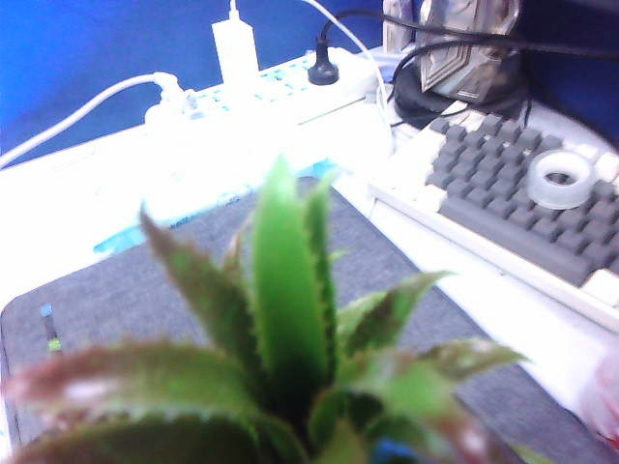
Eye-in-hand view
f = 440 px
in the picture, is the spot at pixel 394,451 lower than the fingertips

Yes

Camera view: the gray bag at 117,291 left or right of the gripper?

Left

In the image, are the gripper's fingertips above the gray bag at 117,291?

No

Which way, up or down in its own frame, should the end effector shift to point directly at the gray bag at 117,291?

Down

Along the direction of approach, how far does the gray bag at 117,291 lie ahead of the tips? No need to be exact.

Roughly 18 cm

